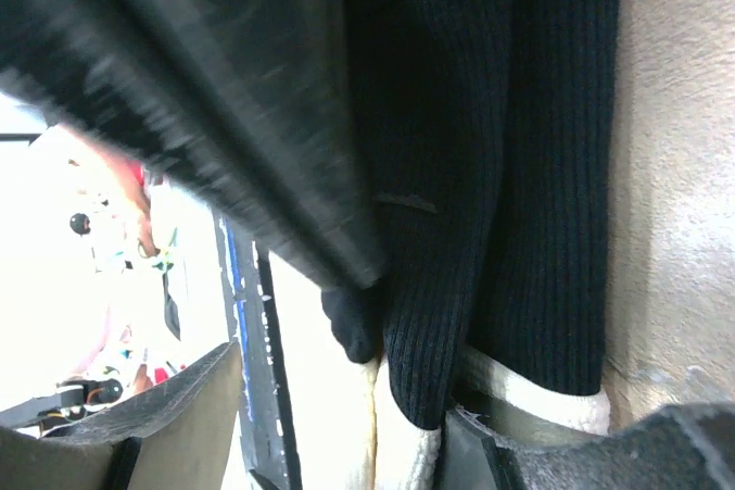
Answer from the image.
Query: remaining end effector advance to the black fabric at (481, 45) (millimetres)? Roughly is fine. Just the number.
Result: 8
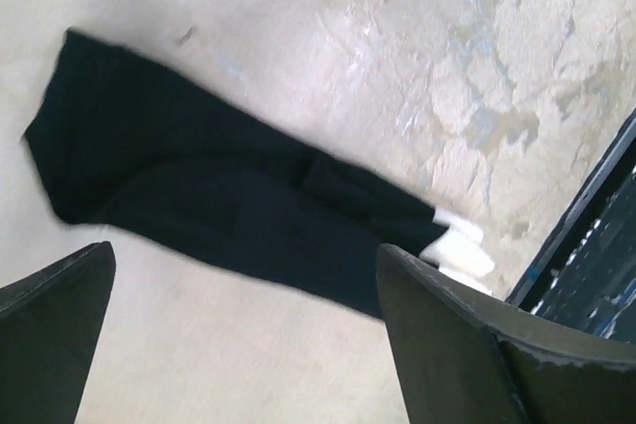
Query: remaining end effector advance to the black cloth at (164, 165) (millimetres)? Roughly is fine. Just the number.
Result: 64
